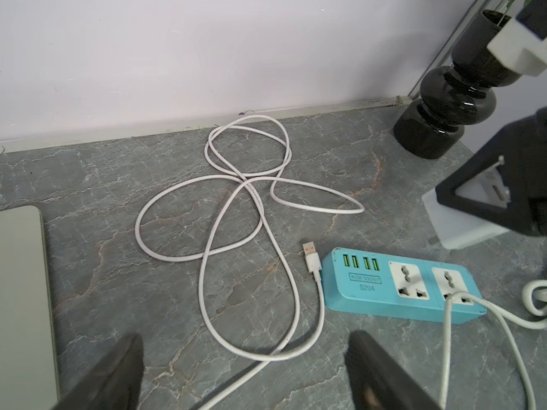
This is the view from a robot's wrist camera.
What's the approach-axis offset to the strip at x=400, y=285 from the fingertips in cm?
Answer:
13.8 cm
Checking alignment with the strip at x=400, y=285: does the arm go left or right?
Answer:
right
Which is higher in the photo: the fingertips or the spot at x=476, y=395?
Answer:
the fingertips
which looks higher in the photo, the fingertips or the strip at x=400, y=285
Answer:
the strip at x=400, y=285
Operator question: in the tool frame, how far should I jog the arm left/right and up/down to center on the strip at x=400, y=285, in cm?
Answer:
right: 15.8 cm, down: 11.1 cm
